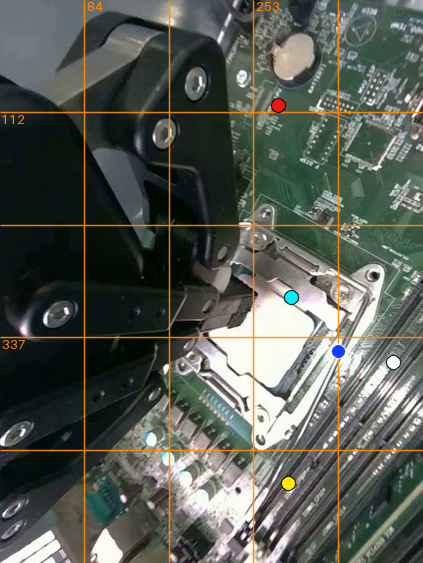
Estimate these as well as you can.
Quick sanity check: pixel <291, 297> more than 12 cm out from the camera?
Yes.

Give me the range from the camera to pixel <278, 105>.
16.8 cm.

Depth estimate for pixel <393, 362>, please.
14.1 cm.

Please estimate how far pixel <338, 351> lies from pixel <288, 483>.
6.7 cm.

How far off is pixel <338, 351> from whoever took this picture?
15.2 cm.

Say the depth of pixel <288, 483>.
16.3 cm.

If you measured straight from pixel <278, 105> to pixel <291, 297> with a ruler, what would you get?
9.2 cm.

